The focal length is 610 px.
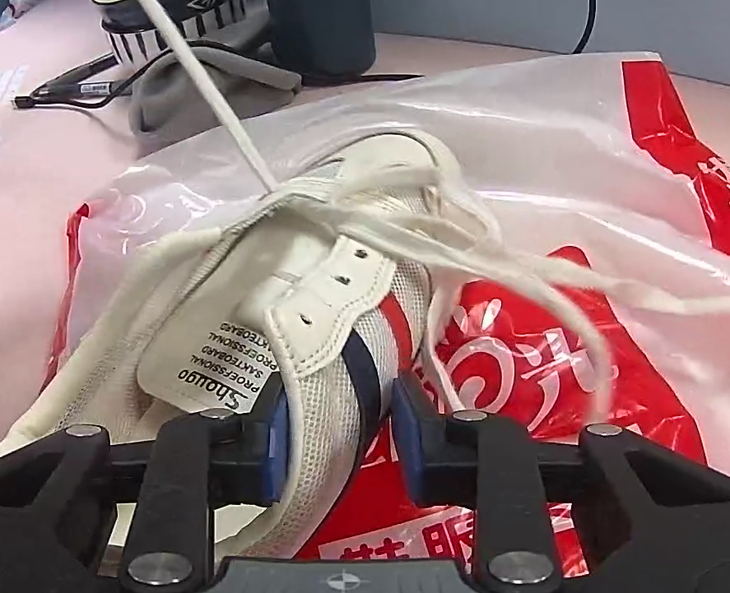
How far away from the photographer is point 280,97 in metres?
0.367

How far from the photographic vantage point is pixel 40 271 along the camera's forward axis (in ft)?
0.967

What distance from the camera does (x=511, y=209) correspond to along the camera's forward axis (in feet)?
0.857

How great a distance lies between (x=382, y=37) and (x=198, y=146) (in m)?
0.196

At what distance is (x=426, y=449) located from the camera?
93mm

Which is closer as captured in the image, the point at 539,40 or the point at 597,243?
the point at 597,243

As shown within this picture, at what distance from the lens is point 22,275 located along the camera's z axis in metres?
0.295

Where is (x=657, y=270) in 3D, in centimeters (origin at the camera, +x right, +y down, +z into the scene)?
(11.6, -0.9, 22.4)

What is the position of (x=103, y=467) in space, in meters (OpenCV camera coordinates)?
(-0.037, 0.025, 0.080)

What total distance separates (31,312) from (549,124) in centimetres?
26.8

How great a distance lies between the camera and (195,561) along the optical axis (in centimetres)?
5.9

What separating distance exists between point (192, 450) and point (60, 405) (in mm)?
82

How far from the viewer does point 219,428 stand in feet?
0.303

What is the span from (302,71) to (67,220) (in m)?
0.176

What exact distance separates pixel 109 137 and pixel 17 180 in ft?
0.232

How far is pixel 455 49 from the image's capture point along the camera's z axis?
398 mm

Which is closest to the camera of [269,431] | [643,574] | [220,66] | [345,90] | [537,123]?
[643,574]

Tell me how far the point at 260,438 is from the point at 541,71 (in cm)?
25.5

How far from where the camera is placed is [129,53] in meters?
0.391

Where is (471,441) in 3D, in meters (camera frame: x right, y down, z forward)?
(0.016, 0.023, 0.093)

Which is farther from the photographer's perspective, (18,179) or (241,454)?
(18,179)

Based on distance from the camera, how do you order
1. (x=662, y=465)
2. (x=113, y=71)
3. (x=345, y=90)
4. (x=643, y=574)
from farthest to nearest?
(x=113, y=71) → (x=345, y=90) → (x=662, y=465) → (x=643, y=574)

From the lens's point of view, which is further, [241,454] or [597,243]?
[597,243]
